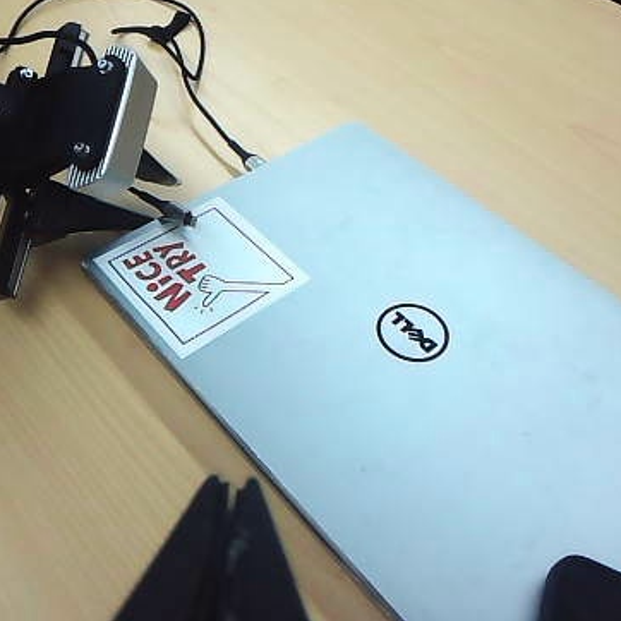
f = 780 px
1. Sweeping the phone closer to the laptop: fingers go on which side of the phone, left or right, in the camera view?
right
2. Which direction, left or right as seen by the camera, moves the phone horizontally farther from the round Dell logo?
right
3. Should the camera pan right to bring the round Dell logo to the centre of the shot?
yes
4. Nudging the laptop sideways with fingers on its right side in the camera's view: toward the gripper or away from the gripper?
toward the gripper
